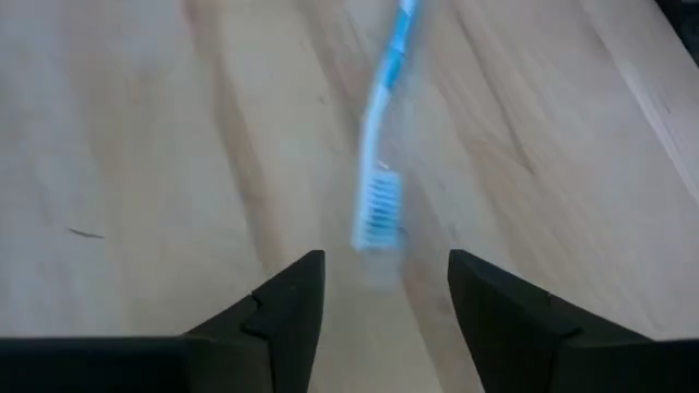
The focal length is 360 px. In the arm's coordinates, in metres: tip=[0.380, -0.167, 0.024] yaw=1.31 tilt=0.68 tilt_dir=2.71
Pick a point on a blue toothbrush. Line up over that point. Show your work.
Blue toothbrush: at (377, 214)
Where the gripper would land: (371, 270)
Offset right in the picture ≈ 0.003 m
Offset up in the picture ≈ 0.021 m
Picture right, in the arm's axes = (cos(yaw), sin(yaw)) = (cos(1.31), sin(1.31)) = (0.258, 0.966)
Picture up, in the arm's axes = (-sin(yaw), cos(yaw)) = (-0.966, 0.258)
Move = offset right × picture right + offset up × picture up = 0.003 × (0.258, 0.966) + 0.021 × (-0.966, 0.258) = (-0.020, 0.008) m
Goal = tip + move = (0.380, -0.167) + (-0.020, 0.008) = (0.360, -0.159) m
Length of the move = √((-0.020)² + 0.008²) = 0.022 m
Already lined up (within 0.02 m)? 0.022 ≥ 0.02, so no
